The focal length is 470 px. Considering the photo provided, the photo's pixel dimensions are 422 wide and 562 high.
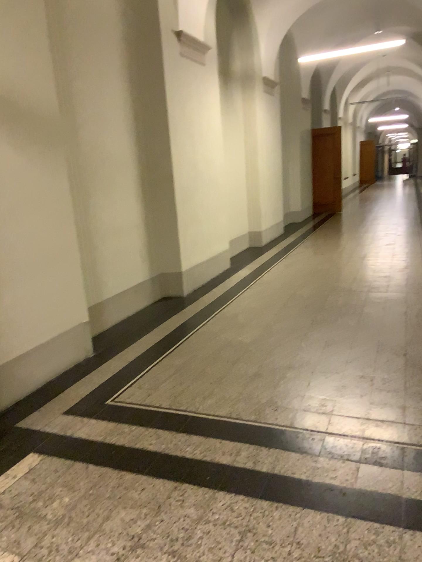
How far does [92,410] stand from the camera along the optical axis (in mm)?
3027

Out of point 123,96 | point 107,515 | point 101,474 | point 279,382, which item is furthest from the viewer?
point 123,96

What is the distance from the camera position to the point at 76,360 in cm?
388

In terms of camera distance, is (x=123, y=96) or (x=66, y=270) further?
(x=123, y=96)

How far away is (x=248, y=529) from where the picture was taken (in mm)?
1947

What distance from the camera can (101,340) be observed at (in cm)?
434

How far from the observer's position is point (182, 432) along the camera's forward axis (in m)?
2.72

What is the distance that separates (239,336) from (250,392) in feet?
3.66

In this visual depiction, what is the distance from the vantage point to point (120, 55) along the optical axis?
189 inches

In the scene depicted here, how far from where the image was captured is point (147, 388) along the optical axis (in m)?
3.29

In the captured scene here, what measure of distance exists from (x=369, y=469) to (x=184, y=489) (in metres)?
0.90

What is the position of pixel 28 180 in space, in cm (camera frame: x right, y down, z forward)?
(-129, -70, 330)

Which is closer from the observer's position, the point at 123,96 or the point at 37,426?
the point at 37,426

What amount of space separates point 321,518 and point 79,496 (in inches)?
44.1

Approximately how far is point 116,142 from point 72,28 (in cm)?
109

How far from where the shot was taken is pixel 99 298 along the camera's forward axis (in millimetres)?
4602

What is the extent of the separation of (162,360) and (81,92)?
2.52 meters

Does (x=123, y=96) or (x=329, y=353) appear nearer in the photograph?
(x=329, y=353)

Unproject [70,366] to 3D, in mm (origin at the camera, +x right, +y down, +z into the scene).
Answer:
(-1142, 705, 3777)

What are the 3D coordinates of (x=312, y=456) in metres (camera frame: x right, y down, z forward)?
(0.51, 0.91, 2.40)

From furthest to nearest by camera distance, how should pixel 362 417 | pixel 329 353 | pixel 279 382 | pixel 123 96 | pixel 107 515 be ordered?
pixel 123 96 > pixel 329 353 > pixel 279 382 > pixel 362 417 > pixel 107 515

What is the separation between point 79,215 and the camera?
4.27 metres

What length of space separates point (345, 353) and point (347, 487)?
63.8 inches
